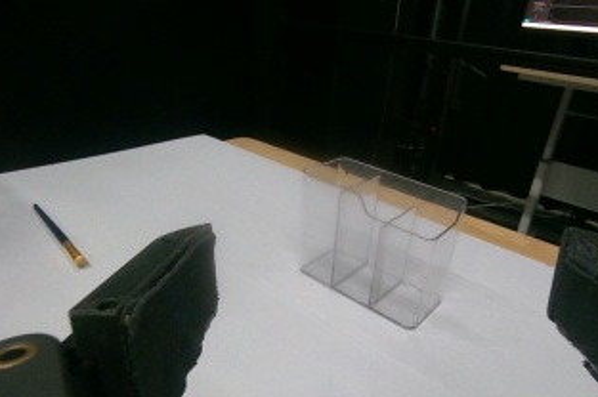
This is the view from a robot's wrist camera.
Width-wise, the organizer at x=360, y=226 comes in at 12.9 centimetres.
